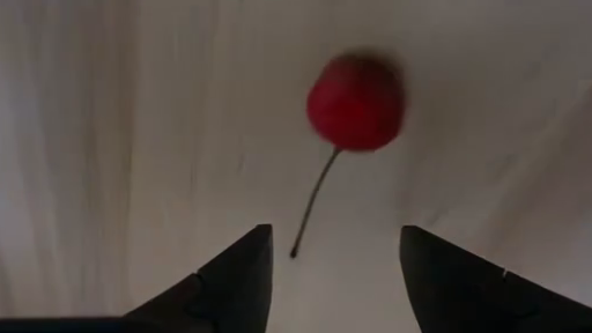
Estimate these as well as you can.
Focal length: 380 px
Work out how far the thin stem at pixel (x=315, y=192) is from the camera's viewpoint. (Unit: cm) 11.3 cm
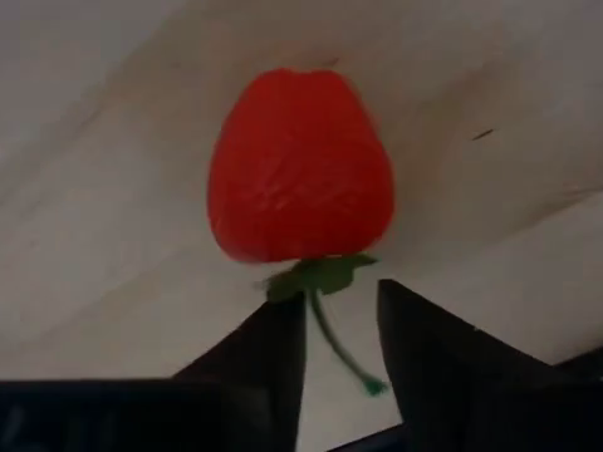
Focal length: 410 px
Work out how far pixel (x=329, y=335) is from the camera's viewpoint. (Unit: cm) 13.1 cm
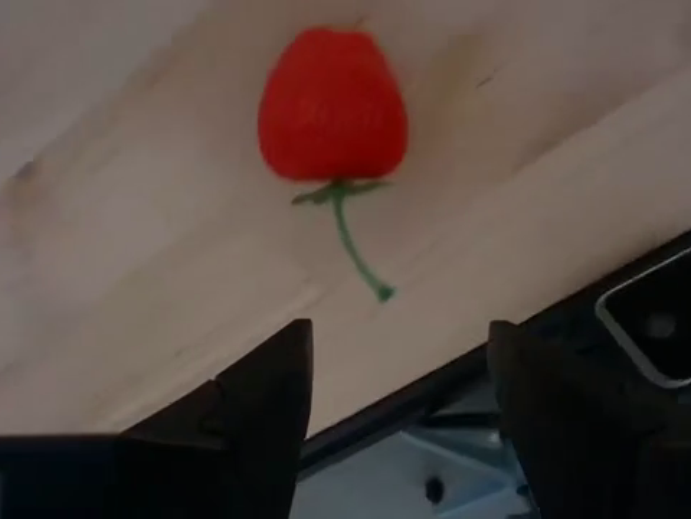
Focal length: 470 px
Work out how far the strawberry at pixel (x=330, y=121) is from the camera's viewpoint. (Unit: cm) 11.2 cm
